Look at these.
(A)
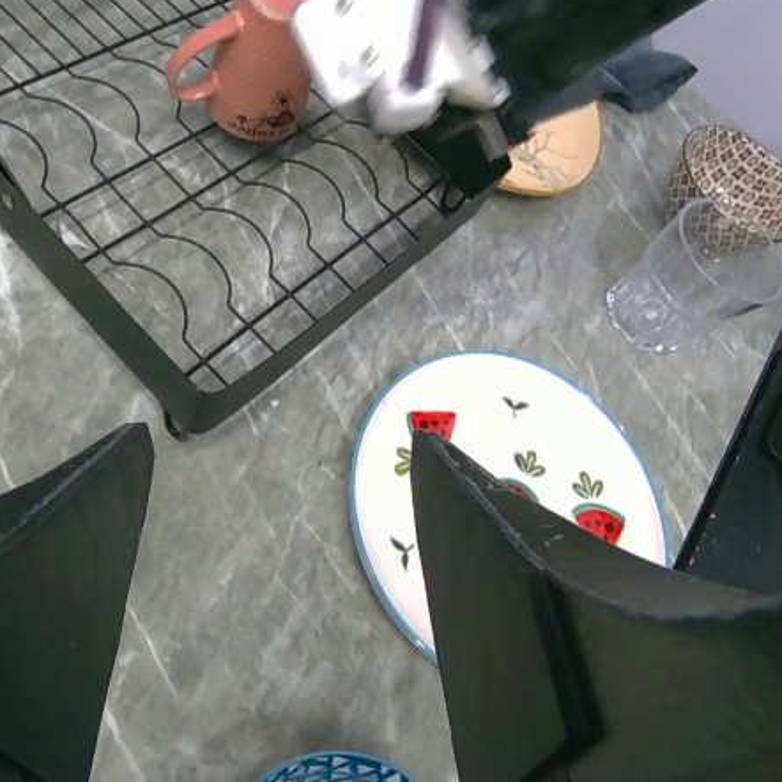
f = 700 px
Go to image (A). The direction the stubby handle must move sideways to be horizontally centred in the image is right.
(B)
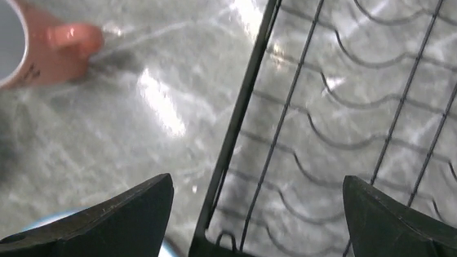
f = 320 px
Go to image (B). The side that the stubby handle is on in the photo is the left.
